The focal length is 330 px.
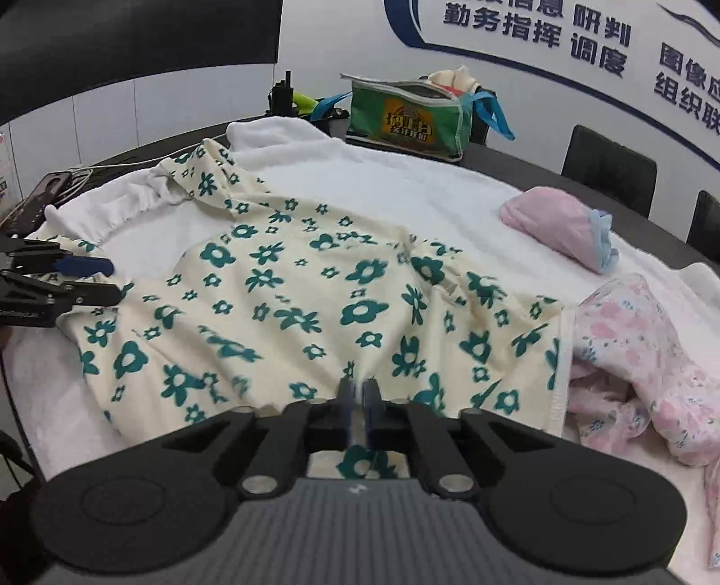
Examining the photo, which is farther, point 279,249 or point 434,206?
point 434,206

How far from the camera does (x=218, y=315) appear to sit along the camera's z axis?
0.748 ft

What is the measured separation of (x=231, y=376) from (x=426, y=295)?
0.146m

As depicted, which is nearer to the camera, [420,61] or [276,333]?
[276,333]

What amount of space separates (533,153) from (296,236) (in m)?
2.490

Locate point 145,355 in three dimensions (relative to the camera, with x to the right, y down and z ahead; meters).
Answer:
(-0.137, 0.031, 0.183)

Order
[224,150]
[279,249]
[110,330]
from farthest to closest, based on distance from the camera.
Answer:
1. [224,150]
2. [279,249]
3. [110,330]

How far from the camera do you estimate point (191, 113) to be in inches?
71.05

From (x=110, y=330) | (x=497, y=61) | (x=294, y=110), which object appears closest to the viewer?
(x=110, y=330)

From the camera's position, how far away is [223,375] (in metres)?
0.181

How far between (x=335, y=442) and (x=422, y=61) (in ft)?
9.470

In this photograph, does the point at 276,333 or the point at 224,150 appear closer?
the point at 276,333

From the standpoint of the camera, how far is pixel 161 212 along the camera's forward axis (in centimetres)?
34.3

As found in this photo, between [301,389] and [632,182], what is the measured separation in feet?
5.550

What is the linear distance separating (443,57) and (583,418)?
277.6 cm

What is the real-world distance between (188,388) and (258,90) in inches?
107.86

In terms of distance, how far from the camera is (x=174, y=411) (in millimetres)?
162

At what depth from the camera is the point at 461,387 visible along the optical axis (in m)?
0.195

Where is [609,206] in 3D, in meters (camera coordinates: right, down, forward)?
(0.656, -0.263, 0.673)

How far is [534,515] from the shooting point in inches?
1.67

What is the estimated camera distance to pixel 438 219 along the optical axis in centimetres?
40.2

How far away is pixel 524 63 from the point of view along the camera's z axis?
1744 millimetres

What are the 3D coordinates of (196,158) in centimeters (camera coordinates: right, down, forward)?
(-19.8, -18.0, 34.7)
